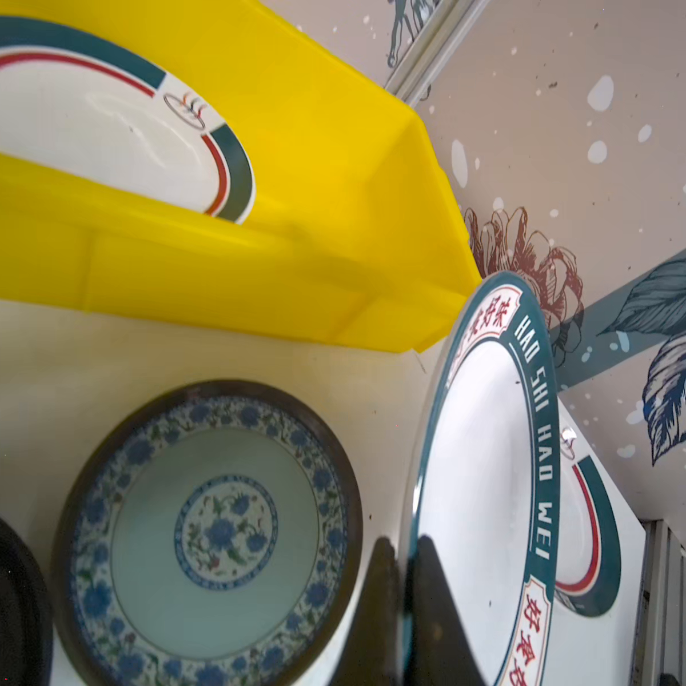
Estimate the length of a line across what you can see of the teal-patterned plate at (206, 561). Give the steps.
True size ≈ 14.9 cm
Edge pixels: (57, 533), (361, 533)
Size in the image = 361 - 57 = 304 px
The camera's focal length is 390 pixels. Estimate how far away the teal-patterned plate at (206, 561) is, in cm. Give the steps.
Depth = focal length · true size / size in the image = 390 · 14.9 / 304 = 19.1 cm
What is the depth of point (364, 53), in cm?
53.8
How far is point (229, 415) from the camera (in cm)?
23.6
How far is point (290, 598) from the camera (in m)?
0.21
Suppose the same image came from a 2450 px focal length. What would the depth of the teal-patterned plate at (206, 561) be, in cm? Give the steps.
Depth = focal length · true size / size in the image = 2450 · 14.9 / 304 = 120.1 cm
